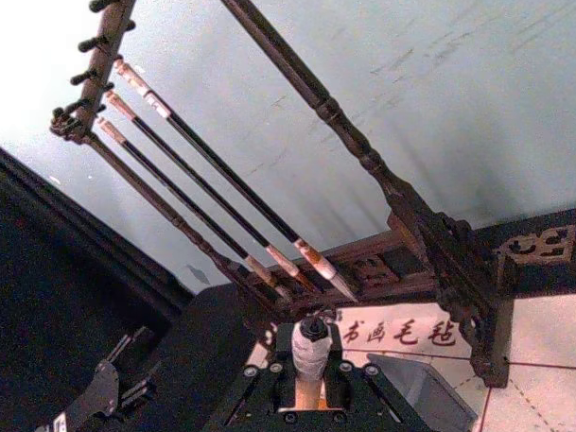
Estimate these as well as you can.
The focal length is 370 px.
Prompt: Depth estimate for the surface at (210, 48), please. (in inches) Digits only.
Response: 14.7

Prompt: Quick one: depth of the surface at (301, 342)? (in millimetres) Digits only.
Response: 136

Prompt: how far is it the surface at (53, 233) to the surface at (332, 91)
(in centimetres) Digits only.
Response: 88.6

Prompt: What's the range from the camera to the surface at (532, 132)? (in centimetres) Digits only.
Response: 27.9

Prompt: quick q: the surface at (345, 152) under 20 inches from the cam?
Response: yes

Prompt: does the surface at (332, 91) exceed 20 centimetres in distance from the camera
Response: yes

